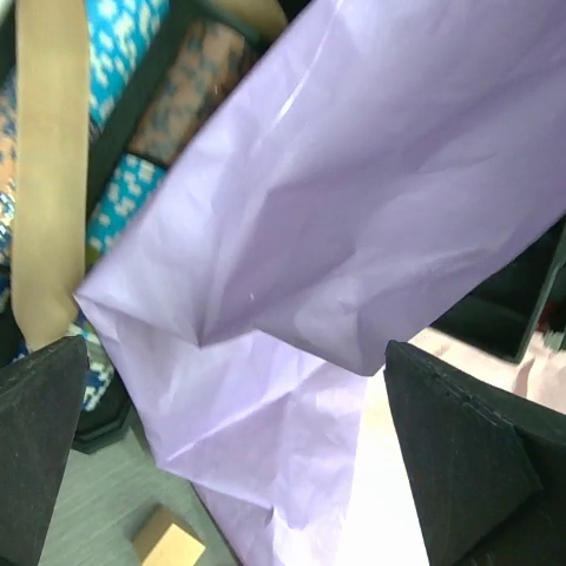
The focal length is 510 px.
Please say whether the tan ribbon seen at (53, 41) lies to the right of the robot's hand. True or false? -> False
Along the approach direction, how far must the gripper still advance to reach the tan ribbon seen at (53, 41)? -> 11.0cm
